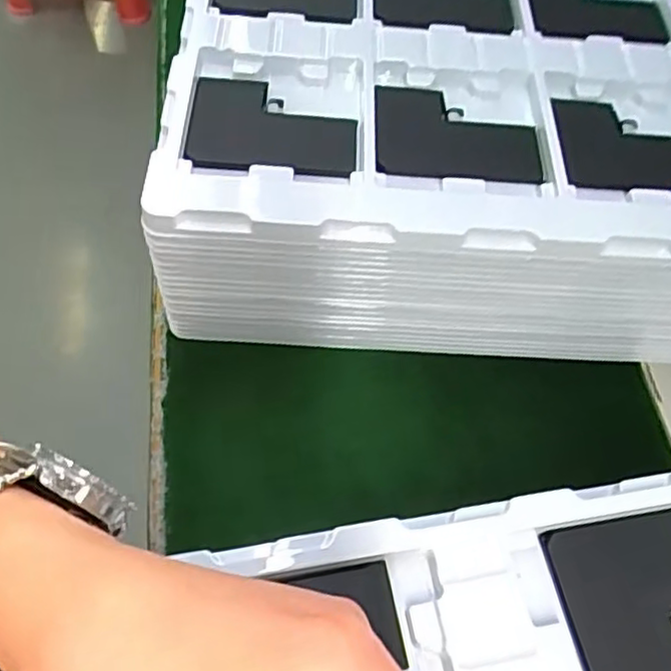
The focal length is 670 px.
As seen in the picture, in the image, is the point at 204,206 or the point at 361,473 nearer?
the point at 204,206

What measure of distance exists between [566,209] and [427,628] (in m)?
0.210

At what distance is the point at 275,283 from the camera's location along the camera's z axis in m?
0.361

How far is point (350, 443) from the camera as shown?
0.390 meters

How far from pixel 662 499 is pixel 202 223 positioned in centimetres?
24.0

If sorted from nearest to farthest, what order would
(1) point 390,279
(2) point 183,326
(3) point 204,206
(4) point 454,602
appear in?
(4) point 454,602 → (3) point 204,206 → (1) point 390,279 → (2) point 183,326

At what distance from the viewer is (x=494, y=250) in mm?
334

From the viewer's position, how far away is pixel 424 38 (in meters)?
0.407

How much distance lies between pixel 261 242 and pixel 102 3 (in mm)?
1697

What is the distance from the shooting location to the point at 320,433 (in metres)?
0.388

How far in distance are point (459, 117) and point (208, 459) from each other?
9.40 inches

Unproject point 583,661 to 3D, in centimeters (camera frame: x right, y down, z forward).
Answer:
(9.4, 12.4, 25.6)

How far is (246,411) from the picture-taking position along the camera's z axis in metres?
0.390

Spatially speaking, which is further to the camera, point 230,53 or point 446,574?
point 230,53

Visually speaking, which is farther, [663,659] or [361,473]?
[361,473]

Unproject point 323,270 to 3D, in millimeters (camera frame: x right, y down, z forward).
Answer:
(-6, -34, 351)

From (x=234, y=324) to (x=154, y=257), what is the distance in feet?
0.230

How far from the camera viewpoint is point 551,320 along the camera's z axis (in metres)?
0.386

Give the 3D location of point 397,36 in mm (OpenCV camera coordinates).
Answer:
(38, -184, 415)

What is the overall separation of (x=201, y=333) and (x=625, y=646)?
0.885 feet

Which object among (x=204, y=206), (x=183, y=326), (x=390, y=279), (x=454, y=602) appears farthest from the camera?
(x=183, y=326)

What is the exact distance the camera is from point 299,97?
389 mm

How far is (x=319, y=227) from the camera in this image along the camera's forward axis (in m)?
0.324
